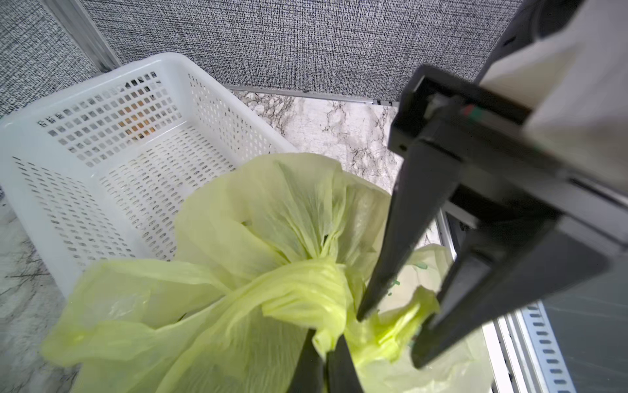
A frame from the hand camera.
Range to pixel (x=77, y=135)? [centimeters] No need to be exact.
32
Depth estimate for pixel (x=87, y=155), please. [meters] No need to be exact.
0.33
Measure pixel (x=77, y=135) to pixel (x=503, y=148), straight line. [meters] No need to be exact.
0.48
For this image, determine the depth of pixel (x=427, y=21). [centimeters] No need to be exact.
44
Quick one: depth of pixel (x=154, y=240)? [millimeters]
316
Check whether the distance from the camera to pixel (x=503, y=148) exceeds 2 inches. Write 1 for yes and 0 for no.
1
